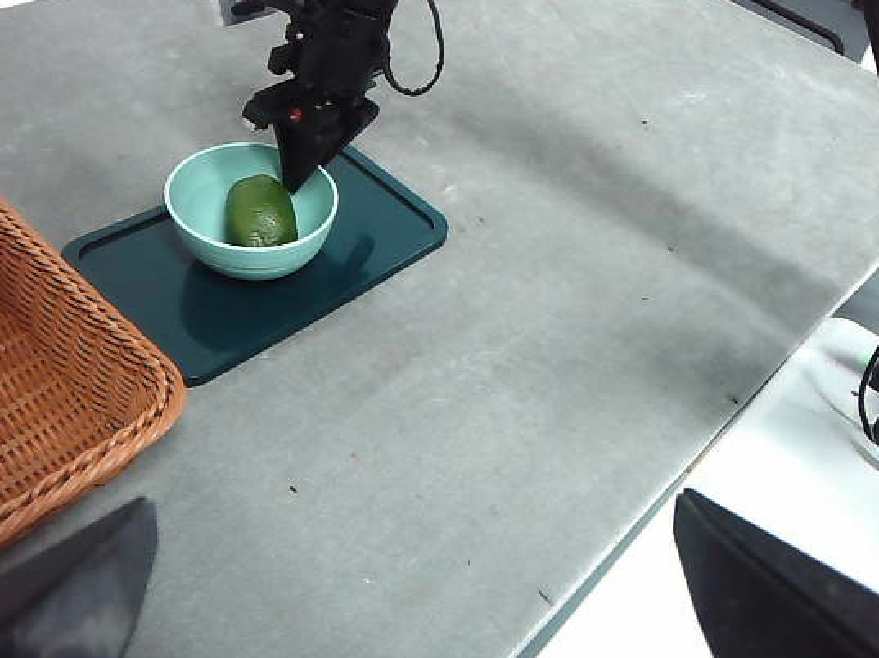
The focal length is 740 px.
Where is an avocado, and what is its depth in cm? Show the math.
Pixel: (262, 211)
Endpoints: (226, 212), (293, 208)
Span in the image = sqrt((293 - 226)^2 + (212 - 208)^2) = 67 px
Physical span ≈ 4.8 cm
Depth = focal length * physical span / span in the image = 740 * 4.8 / 67 = 53.0 cm
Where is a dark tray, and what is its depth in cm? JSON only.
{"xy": [241, 310], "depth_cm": 53.4}
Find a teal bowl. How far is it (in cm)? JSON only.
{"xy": [200, 187], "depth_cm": 55.1}
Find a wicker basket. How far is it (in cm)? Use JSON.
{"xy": [30, 432], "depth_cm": 44.0}
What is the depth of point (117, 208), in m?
0.59
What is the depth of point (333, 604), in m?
0.41
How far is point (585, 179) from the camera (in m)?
0.70
